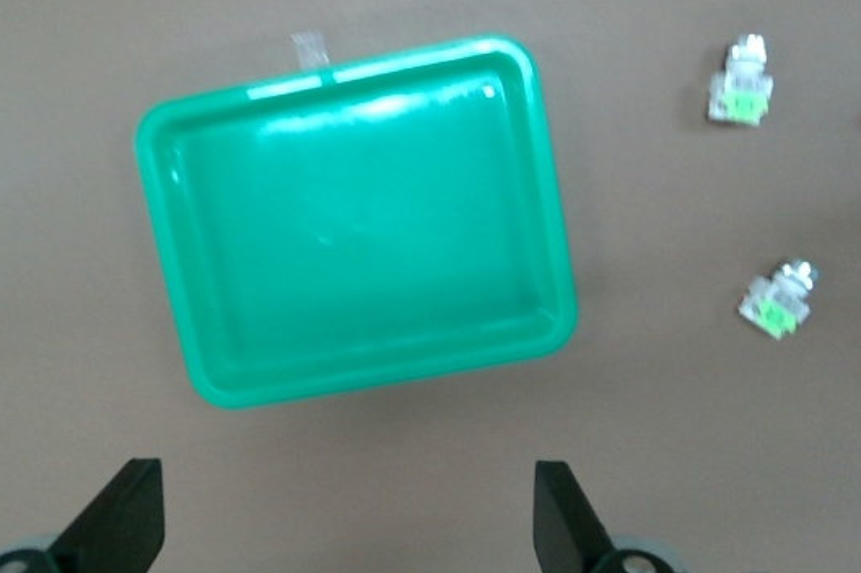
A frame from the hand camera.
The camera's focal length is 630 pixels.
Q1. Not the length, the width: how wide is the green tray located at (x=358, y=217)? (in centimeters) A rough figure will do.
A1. Somewhere near 33 cm.

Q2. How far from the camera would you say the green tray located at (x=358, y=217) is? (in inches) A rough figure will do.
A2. Somewhere near 21 in.

